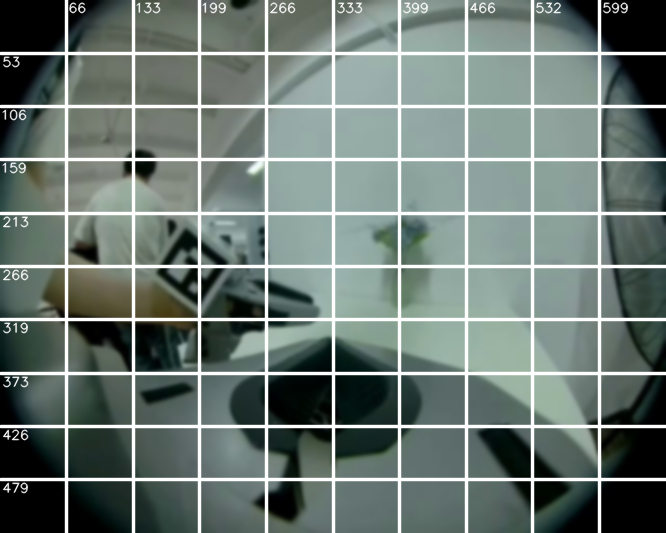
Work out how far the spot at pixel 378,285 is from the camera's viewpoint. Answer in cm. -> 59 cm
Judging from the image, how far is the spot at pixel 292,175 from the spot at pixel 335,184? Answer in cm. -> 31 cm
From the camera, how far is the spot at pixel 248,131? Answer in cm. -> 110 cm
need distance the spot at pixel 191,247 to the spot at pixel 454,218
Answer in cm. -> 60 cm
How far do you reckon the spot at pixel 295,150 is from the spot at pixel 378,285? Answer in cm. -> 84 cm
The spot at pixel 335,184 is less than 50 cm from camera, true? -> No
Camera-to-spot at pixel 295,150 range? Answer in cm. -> 77 cm
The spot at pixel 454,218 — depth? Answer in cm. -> 41 cm
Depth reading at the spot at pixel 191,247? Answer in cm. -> 10 cm
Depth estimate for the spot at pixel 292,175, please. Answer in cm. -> 79 cm
